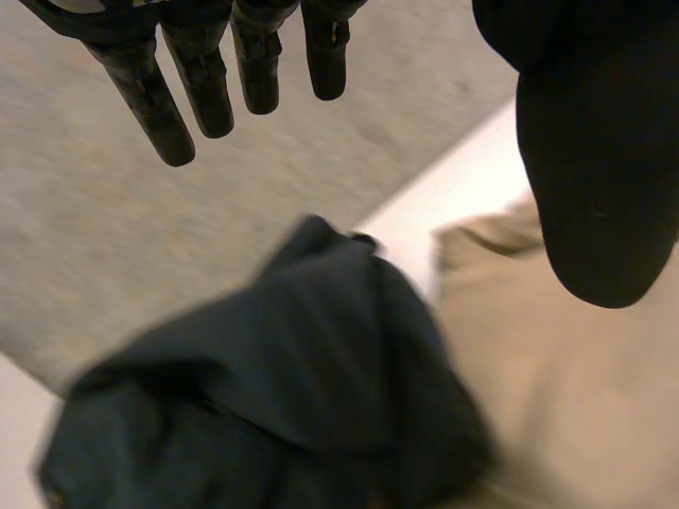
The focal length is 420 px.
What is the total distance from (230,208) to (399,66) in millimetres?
349

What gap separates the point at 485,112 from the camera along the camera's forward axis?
0.73m

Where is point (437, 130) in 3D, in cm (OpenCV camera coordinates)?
(16.5, -21.6, 70.7)

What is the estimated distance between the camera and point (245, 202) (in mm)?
621

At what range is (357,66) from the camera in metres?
0.64

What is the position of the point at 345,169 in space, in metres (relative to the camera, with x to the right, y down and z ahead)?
(0.008, -0.142, 0.664)

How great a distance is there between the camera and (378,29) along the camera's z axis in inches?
25.12

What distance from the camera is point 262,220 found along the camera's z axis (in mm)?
635

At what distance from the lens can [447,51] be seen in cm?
68.4

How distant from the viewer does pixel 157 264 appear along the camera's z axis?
1.957ft

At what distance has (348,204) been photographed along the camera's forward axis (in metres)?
0.68

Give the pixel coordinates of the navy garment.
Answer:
(288, 403)

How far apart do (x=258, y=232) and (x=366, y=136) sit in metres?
0.23

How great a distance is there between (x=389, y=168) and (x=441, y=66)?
190mm

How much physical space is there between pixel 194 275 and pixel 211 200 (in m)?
0.11
